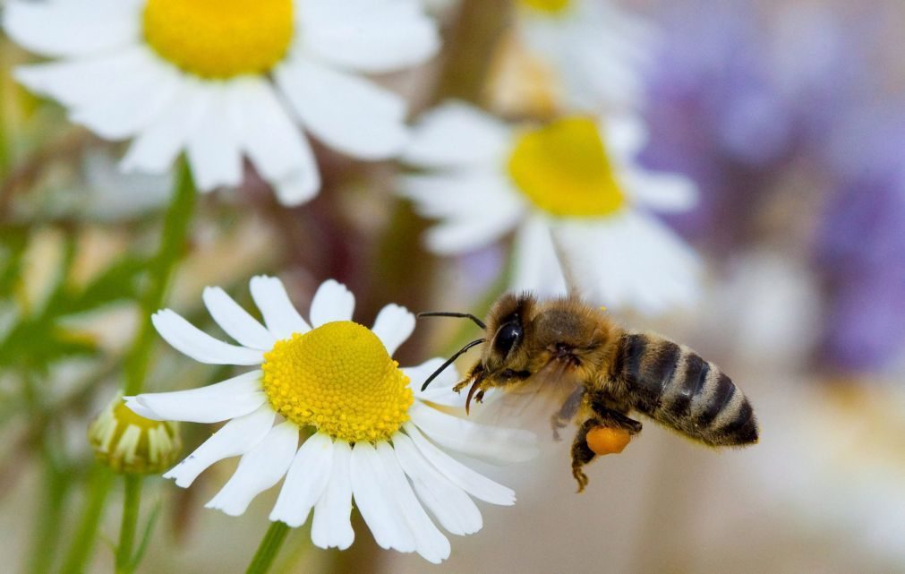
Determine the length of the honeybee. Use cm. Answer in a sentence. -> It comes to about 1.6 cm.
what is distance of the honeybee to the camera
Use cm. Tell me briefly. -> 8.2 cm or so.
What distance is the white daisy flower at (x=332, y=422) from the camera at in cm? Answer in a sentence. -> The camera is 6.8 cm from the white daisy flower at (x=332, y=422).
